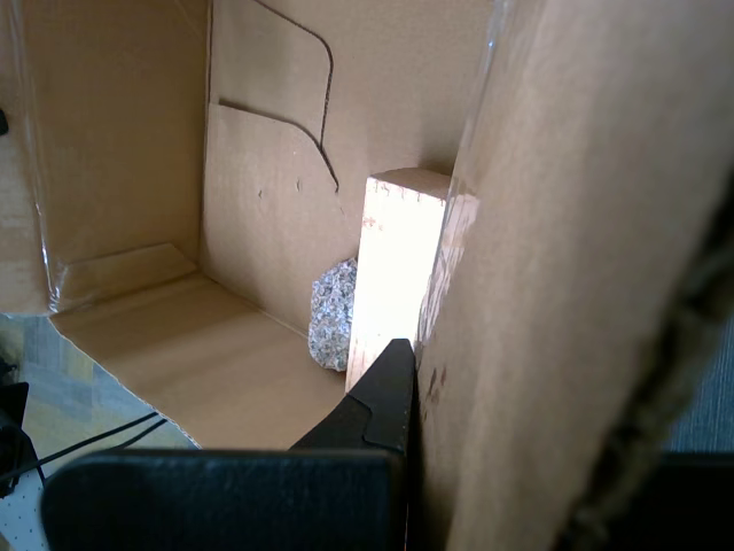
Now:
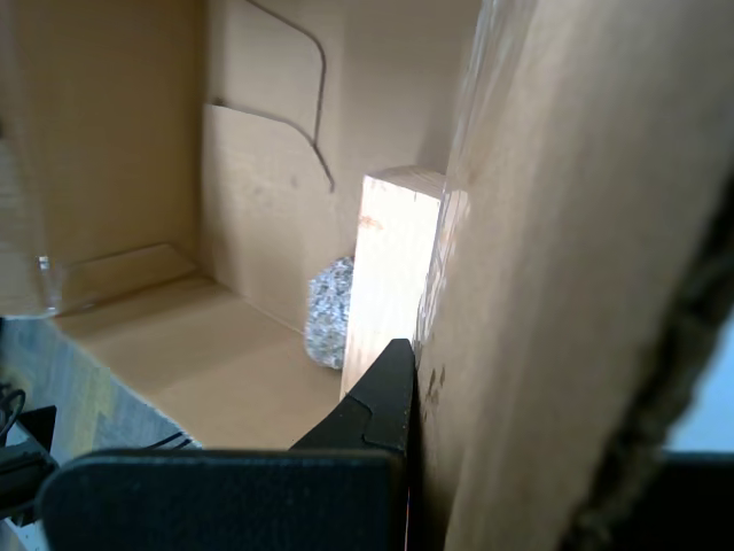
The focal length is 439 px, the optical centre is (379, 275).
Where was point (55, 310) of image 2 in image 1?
[56, 309]
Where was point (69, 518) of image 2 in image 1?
on the gripper
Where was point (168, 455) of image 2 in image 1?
on the gripper
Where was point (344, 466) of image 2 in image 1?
on the gripper
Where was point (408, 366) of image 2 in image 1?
on the gripper
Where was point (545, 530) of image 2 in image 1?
on the gripper
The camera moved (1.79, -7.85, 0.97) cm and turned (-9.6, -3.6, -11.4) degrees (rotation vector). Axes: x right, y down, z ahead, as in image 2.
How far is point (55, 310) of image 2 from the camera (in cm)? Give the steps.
Same point in image 1: (56, 309)
Lens distortion: too large to triangulate
Estimated depth ≈ 24.7 cm
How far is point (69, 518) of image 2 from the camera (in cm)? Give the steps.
Same point in image 1: it moves with the camera, so can't triangulate
Estimated depth ≈ 3.3 cm
